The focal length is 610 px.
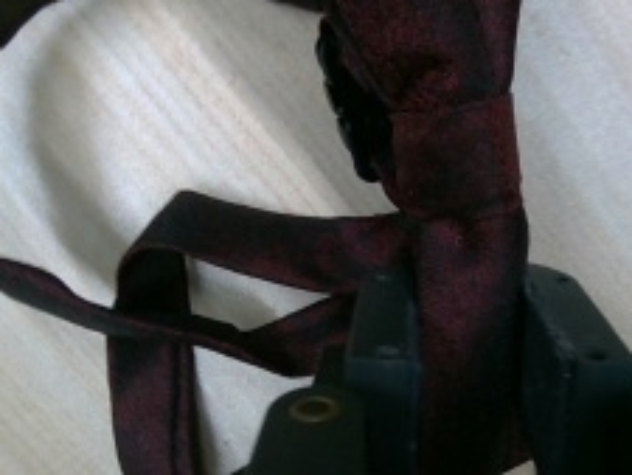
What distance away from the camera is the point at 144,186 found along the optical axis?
0.12 metres

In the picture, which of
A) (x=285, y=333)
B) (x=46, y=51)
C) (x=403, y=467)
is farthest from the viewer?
(x=46, y=51)

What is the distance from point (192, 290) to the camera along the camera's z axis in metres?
0.11

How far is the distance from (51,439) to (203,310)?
0.04m

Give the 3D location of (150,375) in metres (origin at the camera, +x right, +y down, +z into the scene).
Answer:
(-0.029, 0.024, 0.112)

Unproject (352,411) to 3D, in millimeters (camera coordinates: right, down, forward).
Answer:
(4, 20, 68)

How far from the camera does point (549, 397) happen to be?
7.4 centimetres

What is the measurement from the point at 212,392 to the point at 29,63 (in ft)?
0.21

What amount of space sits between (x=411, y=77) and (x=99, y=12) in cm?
6.4

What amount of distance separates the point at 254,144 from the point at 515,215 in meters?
0.05

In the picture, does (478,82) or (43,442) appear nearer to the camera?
(478,82)

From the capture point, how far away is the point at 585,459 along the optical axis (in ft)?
0.23

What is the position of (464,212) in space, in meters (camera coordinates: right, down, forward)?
(0.020, -0.003, 0.080)

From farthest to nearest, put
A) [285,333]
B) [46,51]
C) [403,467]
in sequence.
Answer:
[46,51], [285,333], [403,467]

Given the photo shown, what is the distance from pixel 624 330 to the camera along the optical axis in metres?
0.11

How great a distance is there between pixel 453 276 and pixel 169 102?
62 mm

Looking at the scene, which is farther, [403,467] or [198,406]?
[198,406]

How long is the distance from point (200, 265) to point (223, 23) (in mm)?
42

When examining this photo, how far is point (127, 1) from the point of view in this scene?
0.11 meters

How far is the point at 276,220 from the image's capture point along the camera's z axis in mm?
110

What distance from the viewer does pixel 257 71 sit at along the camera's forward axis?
0.370 ft

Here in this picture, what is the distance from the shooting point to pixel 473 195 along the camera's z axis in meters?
0.08
